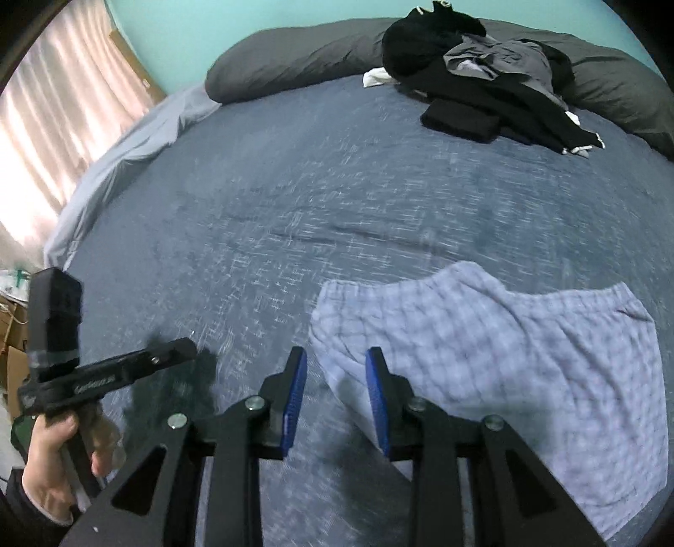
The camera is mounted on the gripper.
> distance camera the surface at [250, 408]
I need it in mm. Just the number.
76
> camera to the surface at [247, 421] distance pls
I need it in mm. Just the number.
69
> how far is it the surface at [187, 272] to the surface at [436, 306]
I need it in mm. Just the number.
274
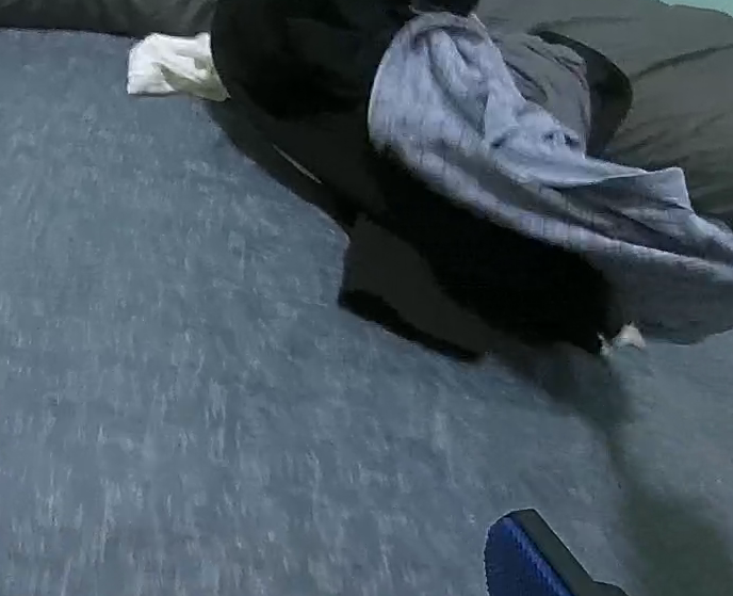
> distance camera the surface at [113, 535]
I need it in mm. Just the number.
266
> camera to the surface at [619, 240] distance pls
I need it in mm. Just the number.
358
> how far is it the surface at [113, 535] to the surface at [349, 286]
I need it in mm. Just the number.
231
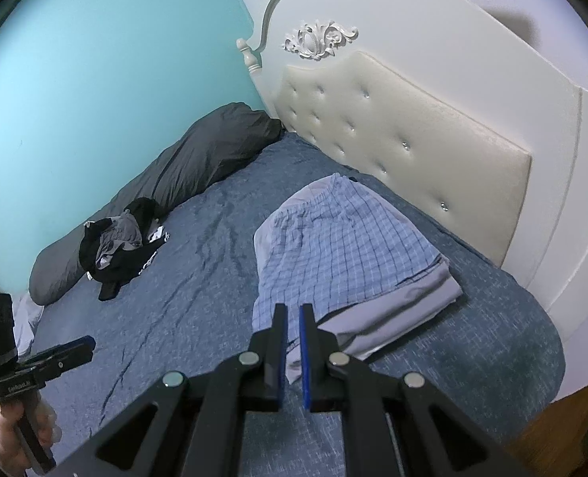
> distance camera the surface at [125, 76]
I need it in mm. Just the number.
821
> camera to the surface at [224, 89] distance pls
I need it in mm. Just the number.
1074
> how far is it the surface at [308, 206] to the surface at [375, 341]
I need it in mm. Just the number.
264
